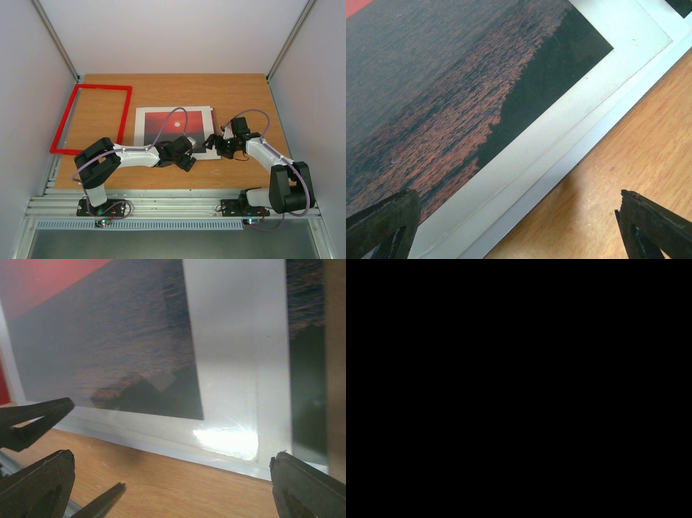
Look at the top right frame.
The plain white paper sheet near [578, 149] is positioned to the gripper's right.
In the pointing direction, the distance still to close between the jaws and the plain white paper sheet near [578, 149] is 4.1cm.
